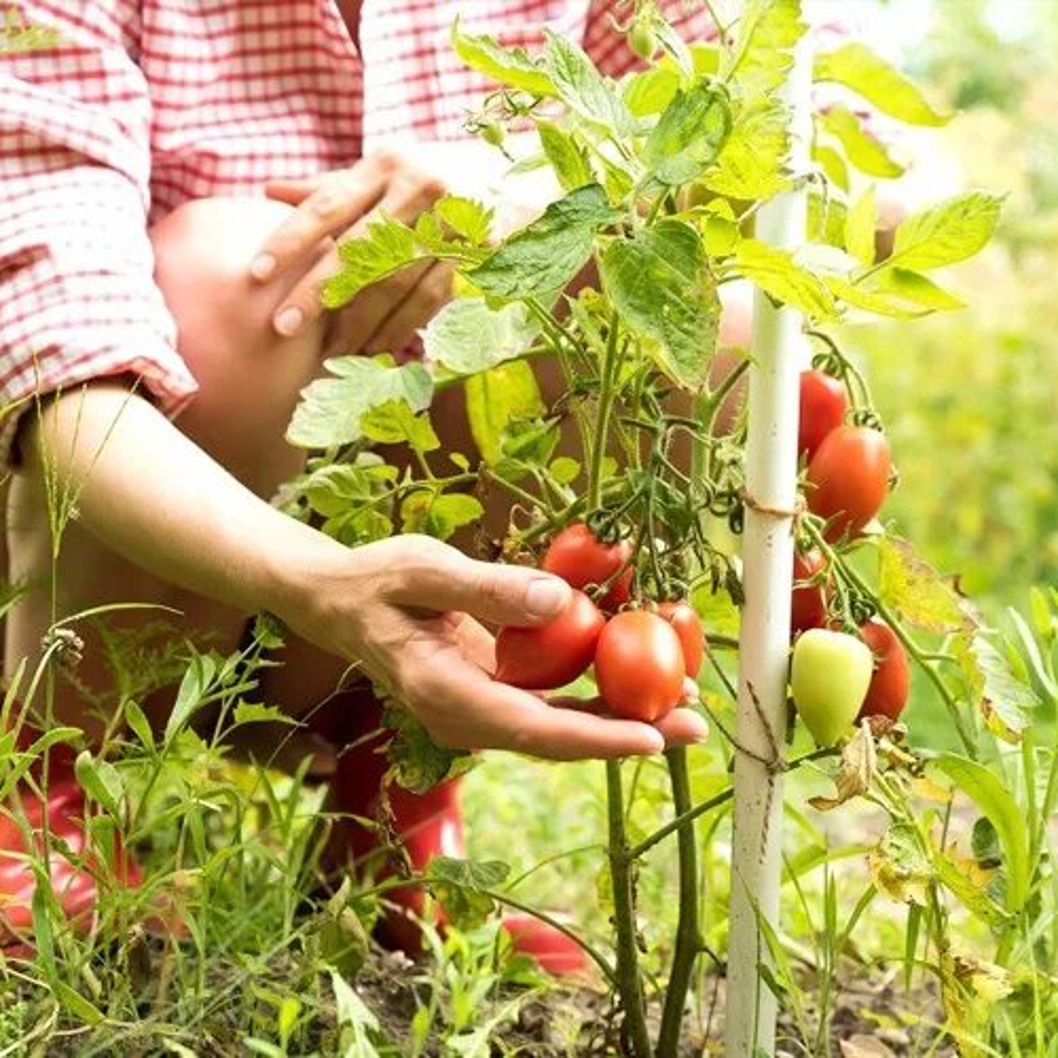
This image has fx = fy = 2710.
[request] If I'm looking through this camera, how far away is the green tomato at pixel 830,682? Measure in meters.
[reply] 1.236
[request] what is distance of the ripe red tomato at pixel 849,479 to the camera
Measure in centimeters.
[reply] 129.9
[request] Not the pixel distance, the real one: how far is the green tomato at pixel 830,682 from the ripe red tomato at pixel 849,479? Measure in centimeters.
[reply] 11.5
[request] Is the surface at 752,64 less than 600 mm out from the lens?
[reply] no
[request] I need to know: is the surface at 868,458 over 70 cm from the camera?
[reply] yes
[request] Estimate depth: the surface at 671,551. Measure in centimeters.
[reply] 127.3
